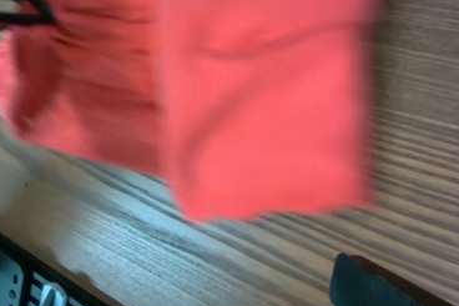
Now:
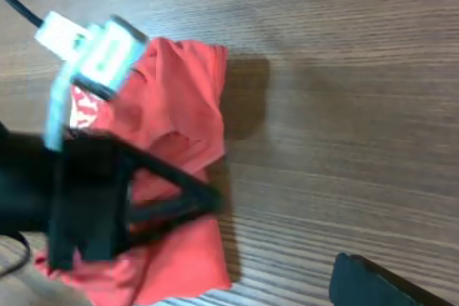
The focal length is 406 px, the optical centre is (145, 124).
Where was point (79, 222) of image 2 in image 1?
moved
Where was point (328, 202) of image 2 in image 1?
out of view
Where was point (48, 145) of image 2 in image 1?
moved
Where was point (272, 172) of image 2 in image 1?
[400, 54]
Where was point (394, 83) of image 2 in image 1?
out of view
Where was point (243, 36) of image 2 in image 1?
out of view
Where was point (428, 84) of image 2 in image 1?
out of view
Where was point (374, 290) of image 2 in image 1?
on the gripper
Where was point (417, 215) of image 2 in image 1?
out of view
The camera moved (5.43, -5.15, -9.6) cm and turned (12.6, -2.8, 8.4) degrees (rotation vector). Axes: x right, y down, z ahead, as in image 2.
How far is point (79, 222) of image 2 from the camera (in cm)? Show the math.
Same point in image 1: it moved, so can't triangulate
Depth: about 20.6 cm
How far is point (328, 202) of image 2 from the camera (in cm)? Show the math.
Same point in image 1: out of view, so can't triangulate
Depth: about 30.4 cm
